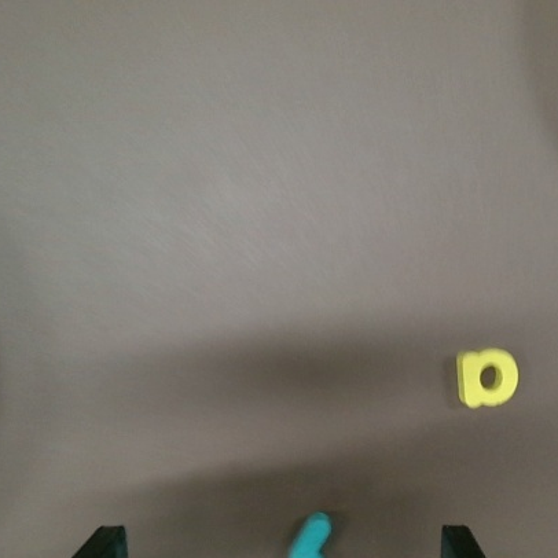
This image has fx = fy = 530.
Distance of the yellow letter near x=474, y=395 from the lens?
0.237 m.
How wide is the yellow letter near x=474, y=395, so I know how far to open the claw?
0.027 m.
